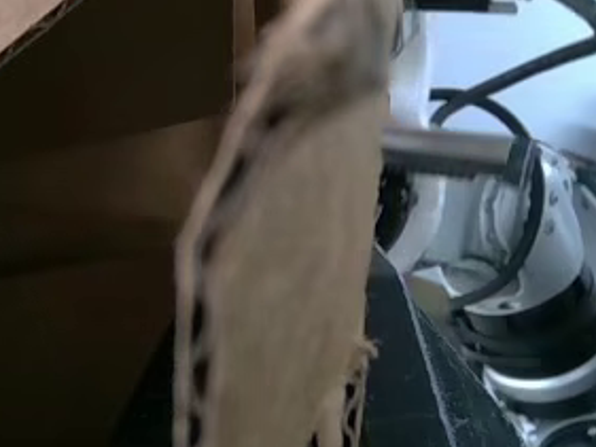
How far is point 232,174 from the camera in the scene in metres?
0.061

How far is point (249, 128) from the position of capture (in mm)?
62

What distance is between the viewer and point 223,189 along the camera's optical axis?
61mm

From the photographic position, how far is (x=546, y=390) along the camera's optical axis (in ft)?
1.275

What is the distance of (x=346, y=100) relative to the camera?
2.72 inches

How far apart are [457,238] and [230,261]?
11.24 inches

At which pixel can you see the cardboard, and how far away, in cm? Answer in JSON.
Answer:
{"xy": [266, 312], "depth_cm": 6.6}

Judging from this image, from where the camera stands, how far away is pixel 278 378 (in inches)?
2.64

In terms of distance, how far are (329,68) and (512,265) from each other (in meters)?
0.293

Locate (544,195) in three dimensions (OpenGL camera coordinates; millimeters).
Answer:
(96, 11, -340)

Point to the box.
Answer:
(11,291)

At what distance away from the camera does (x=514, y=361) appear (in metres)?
0.385

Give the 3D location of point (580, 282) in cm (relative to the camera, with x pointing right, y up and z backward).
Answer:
(12.0, -2.5, -37.6)

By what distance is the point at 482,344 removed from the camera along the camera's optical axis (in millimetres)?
382
